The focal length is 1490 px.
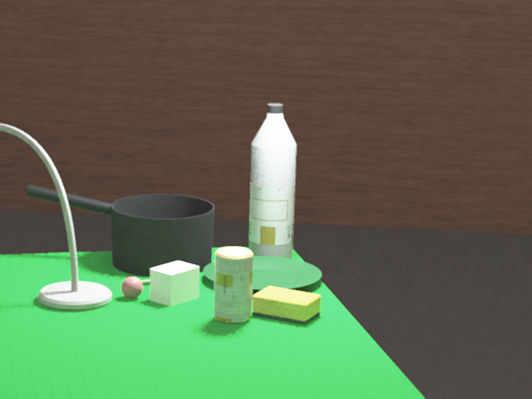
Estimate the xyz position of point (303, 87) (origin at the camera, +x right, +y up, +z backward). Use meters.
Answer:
(0.151, 0.447, -5.944)

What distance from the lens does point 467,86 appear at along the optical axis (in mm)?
5896

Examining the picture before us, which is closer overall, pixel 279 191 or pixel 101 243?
pixel 279 191

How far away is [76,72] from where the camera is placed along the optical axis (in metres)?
5.996

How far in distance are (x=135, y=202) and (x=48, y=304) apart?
1.351 ft

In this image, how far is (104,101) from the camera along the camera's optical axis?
6016mm

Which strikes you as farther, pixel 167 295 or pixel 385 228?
pixel 385 228

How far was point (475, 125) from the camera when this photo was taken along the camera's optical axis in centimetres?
593.1

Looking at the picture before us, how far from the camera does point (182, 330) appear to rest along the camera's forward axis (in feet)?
8.251

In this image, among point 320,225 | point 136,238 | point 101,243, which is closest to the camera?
point 136,238

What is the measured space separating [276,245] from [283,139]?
21.1 centimetres

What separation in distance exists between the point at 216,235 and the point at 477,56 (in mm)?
1250

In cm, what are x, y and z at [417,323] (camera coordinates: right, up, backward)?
(49.5, -40.6, -485.1)

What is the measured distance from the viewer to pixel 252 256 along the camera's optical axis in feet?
8.351

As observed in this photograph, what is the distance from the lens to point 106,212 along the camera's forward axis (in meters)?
2.878

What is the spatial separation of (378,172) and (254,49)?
704mm

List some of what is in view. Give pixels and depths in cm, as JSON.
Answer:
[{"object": "block", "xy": [174, 283], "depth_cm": 263.6}, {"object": "bottle", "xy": [273, 187], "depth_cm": 288.1}]

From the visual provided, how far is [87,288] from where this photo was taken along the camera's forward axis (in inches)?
105.21
